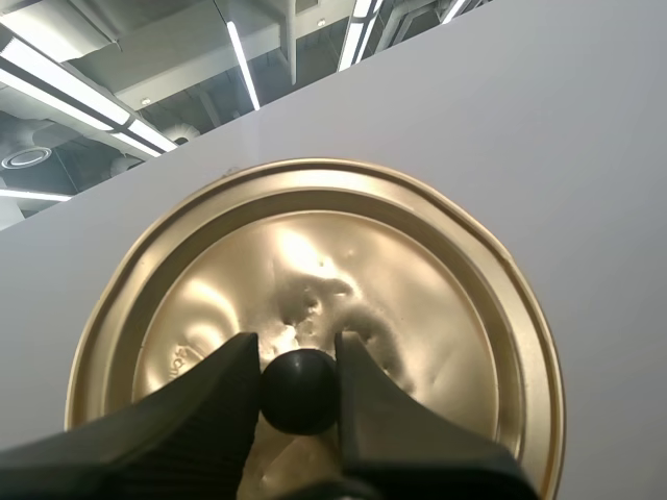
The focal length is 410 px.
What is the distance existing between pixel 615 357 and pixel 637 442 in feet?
0.14

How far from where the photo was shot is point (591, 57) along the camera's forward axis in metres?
0.26

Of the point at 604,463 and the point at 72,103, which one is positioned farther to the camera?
the point at 72,103

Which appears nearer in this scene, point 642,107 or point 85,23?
point 642,107

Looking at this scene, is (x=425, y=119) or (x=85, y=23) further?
(x=85, y=23)

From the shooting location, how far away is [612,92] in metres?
0.25

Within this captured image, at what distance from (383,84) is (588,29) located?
147 mm

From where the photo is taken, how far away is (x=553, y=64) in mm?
255

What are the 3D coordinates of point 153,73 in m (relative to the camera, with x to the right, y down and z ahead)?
(-0.191, -0.178, 0.411)

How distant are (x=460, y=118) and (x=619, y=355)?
0.16 metres

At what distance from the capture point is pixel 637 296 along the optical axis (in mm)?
221

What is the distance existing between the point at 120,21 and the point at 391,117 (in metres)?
0.34

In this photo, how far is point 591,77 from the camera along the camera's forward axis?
25.4 centimetres

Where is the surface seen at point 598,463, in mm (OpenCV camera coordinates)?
(130, 109, 202)

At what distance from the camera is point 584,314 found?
0.718 ft

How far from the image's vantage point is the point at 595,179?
0.24 m

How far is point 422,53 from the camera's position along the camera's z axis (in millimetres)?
247

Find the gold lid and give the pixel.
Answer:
[418, 313]
